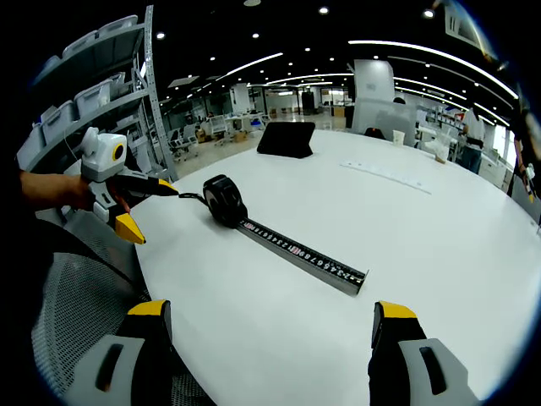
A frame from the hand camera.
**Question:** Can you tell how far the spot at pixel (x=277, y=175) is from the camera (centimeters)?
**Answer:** 48.8 cm.

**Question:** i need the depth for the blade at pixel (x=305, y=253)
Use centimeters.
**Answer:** 23.3 cm.

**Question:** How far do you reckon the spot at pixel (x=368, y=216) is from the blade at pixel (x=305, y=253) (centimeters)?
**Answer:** 15.7 cm.

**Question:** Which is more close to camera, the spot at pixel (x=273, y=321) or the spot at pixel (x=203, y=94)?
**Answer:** The spot at pixel (x=273, y=321).

